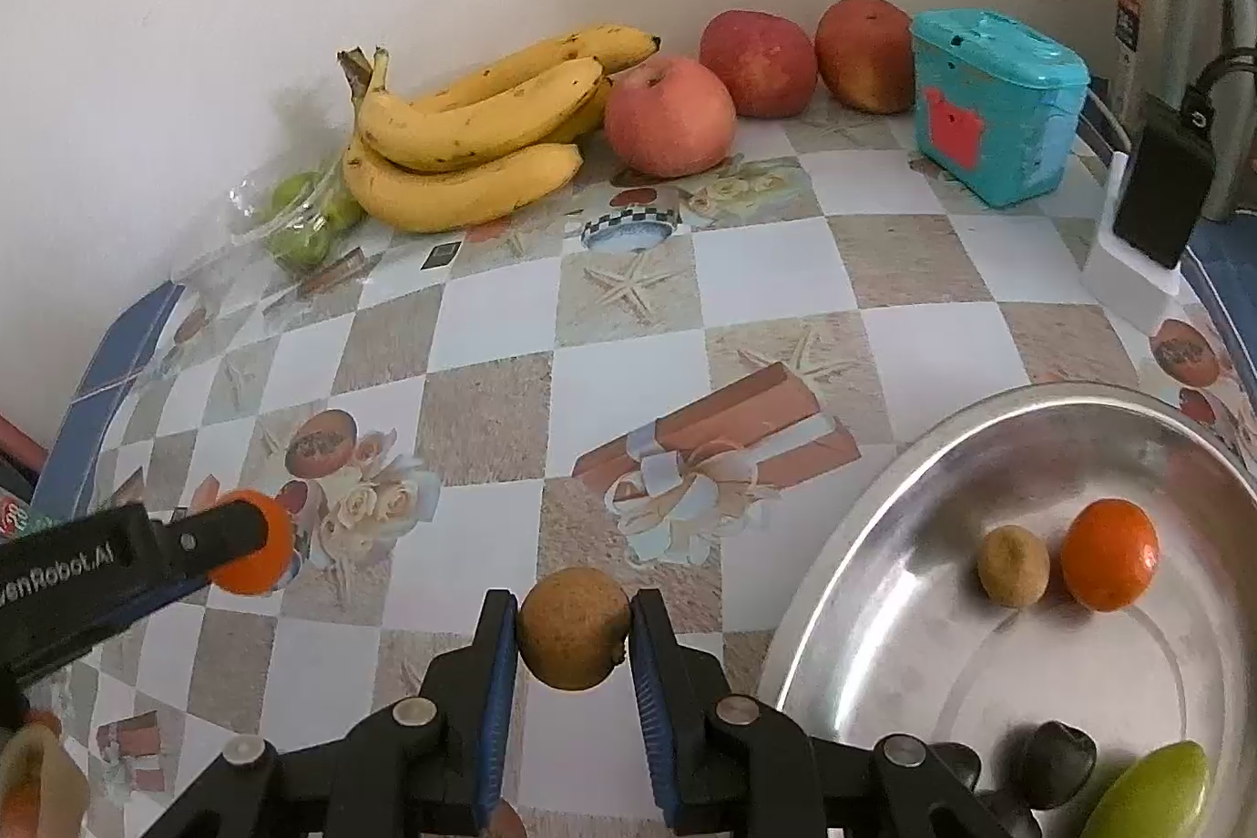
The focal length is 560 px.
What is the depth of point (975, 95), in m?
0.16
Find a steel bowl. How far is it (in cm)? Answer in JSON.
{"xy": [890, 640], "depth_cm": 14.6}
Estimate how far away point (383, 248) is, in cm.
35.3
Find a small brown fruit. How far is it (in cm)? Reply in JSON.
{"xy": [577, 611], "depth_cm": 11.0}
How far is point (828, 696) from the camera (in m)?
0.14
